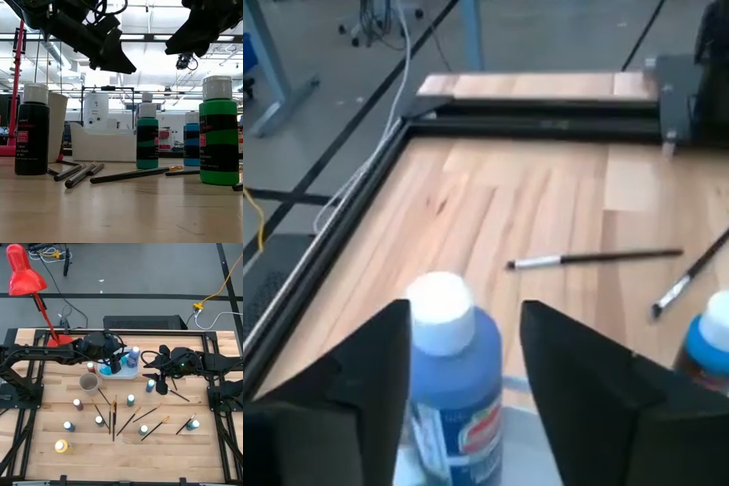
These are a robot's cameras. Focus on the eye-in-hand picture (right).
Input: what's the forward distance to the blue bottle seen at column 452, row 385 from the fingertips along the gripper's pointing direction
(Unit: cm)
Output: 5.1 cm
